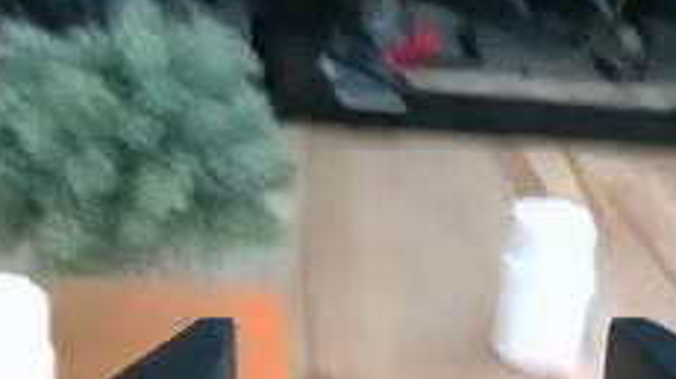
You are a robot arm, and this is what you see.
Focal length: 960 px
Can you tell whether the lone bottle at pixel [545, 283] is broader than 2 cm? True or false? True.
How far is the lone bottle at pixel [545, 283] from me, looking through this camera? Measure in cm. 43.3 cm.
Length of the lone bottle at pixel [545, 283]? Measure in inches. 3.2 in.
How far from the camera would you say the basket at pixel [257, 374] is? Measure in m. 0.329 m.
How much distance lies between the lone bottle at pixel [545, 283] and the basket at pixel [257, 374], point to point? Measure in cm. 16.0 cm.
